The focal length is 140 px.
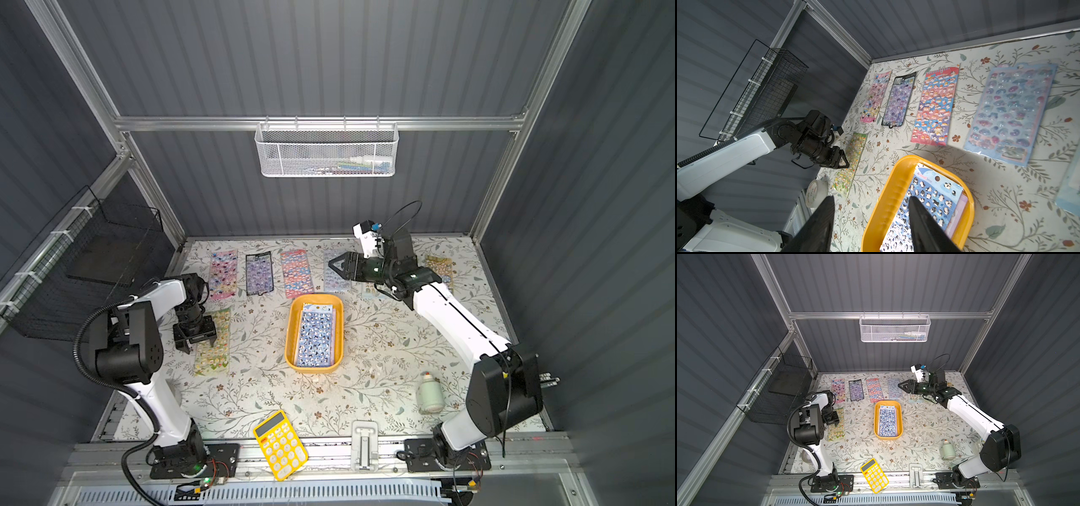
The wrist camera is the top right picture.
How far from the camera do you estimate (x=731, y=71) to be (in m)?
0.491

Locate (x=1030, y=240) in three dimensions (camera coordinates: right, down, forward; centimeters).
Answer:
(22.7, 15.7, 20.4)

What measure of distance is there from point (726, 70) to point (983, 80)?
2.565 feet

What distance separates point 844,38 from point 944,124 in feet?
1.957

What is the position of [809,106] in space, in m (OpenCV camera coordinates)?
(-0.296, -0.077, 0.673)

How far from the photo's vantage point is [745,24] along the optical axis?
487 millimetres

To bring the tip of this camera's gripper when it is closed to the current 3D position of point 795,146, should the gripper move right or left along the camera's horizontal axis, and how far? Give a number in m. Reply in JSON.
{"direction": "left", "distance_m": 0.210}

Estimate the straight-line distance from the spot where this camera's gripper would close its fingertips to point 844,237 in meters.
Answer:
0.448

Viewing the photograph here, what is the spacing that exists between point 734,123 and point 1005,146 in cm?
79.8

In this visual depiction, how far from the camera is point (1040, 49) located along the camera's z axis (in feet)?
0.913

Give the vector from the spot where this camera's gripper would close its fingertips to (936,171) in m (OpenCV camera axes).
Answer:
(0.139, 0.045, 0.209)

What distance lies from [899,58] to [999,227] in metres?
0.557

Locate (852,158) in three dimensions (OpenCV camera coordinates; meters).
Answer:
(-0.076, 0.125, 0.551)

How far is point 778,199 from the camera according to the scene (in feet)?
2.202

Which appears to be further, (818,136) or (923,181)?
(818,136)

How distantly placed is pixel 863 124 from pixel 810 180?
43.1 centimetres

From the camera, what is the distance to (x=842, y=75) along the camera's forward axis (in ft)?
2.423

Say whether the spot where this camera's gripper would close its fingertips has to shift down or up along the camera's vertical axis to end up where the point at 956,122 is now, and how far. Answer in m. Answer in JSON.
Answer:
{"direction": "up", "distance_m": 0.054}

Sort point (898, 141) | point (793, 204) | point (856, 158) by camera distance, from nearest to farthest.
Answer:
point (898, 141) < point (856, 158) < point (793, 204)

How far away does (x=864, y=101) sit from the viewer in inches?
25.70

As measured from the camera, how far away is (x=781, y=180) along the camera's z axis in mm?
662

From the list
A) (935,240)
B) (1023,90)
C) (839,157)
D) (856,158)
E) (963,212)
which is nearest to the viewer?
(935,240)

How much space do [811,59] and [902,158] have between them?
1.907 feet

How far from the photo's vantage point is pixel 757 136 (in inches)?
13.06

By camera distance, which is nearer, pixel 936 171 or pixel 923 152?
pixel 936 171

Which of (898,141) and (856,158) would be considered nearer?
(898,141)

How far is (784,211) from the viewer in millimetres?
698
